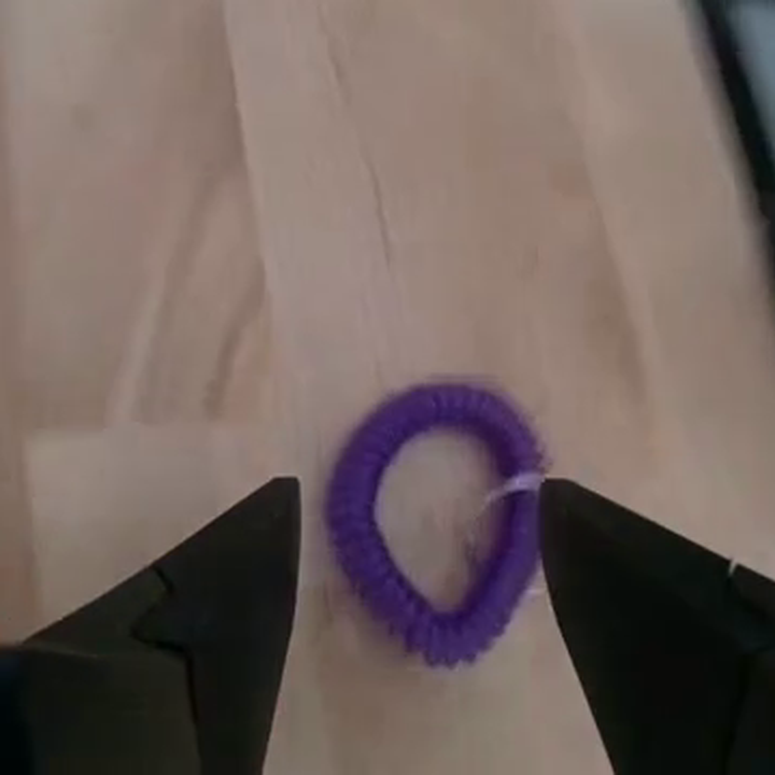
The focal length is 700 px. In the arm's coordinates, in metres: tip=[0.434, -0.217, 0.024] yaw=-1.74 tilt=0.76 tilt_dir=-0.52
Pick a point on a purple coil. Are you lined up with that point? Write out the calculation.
Purple coil: pixel (448, 636)
Spot straight below the gripper: (372, 539)
Offset right in the image ≈ 0.014 m
Offset up in the image ≈ -0.017 m
Image right, in the arm's axes = (cos(yaw), sin(yaw)) = (cos(-1.74), sin(-1.74)) = (-0.168, -0.986)
Image up, in the arm's axes = (-sin(yaw), cos(yaw)) = (0.986, -0.168)
Move = offset right × image right + offset up × image up = 0.014 × (-0.168, -0.986) + (-0.017) × (0.986, -0.168) = (-0.019, -0.011) m
Target = tip + move = (0.434, -0.217) + (-0.019, -0.011) = (0.415, -0.228) m
Distance to move = √((-0.019)² + (-0.011)²) = 0.022 m
Lined up (within 0.02 m)? 0.022 ≥ 0.02, so no
